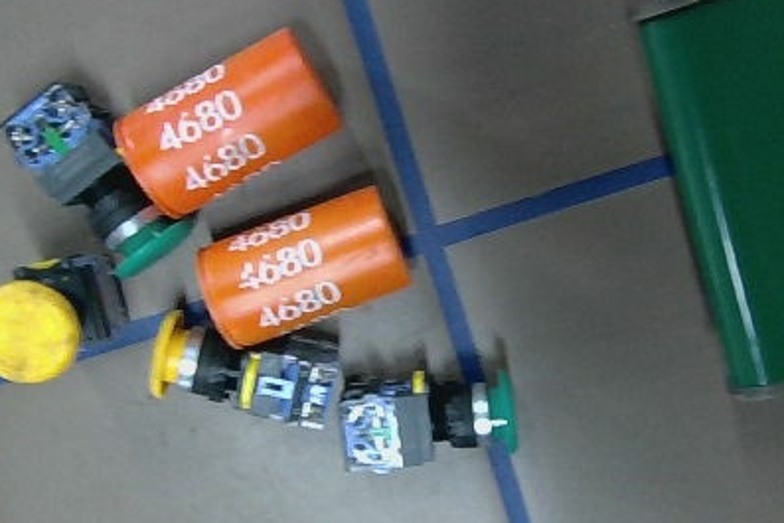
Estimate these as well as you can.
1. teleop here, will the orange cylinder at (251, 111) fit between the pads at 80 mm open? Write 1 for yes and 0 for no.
1
